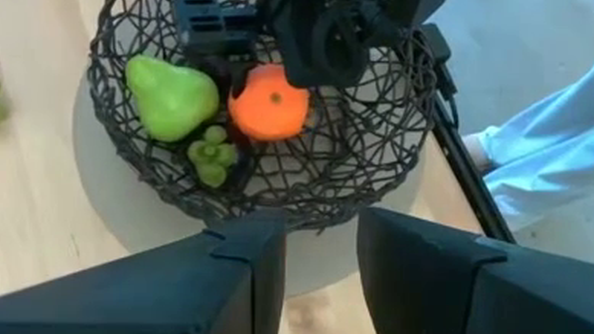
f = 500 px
1. How distant is the point at [11, 330] from the point at [292, 107] in cm? Round it. Say it as you would aloud.
Forty-one centimetres
2. distance camera the point at [232, 128]
Give it in cm. Round it. Say it as you would aloud.
Forty-six centimetres
3. More than 300 centimetres between the camera and the point at [530, 125]? (yes/no)
No
4. Please estimate how far the point at [185, 17] lies from the point at [232, 128]. Give it in cm. Round it. Say it as you would aloud.
Thirteen centimetres
5. what depth is the point at [11, 330] at
Give it in cm. Round it. Say it as you would aloud.
Four centimetres
6. Could you estimate how far the point at [185, 17] is from the camera in cm? Round it. Say it as you would aloud.
Thirty-six centimetres
7. Can you tell how far the point at [292, 107] is from the camera in cm? Round it. Say it as you would aloud.
Forty-four centimetres
8. Has the point at [80, 70] got more than 40 centimetres of space between it and the camera? (yes/no)
Yes
